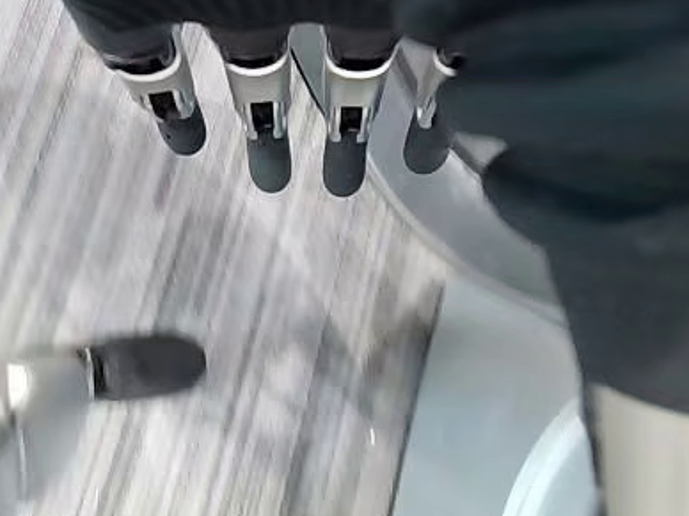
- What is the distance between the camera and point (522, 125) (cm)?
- 6.5 centimeters
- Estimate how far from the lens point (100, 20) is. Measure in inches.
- 3.6 inches
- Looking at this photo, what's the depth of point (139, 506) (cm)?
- 51.2 centimeters
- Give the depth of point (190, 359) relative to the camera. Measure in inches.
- 20.7 inches
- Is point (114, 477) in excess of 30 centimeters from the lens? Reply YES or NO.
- YES
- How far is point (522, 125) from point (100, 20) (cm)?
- 7.1 centimeters
